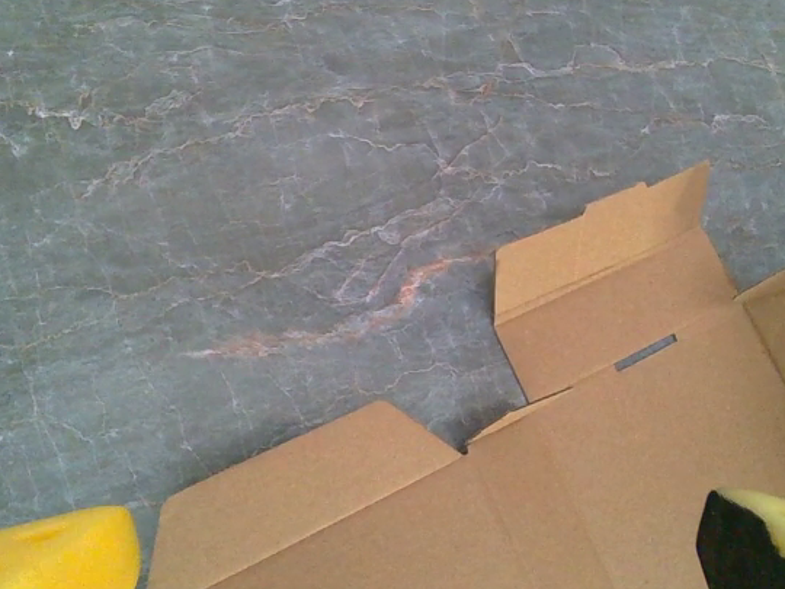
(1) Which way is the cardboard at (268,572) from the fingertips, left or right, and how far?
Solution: left by 0.057 m
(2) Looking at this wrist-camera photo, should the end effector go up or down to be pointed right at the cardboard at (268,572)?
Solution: down
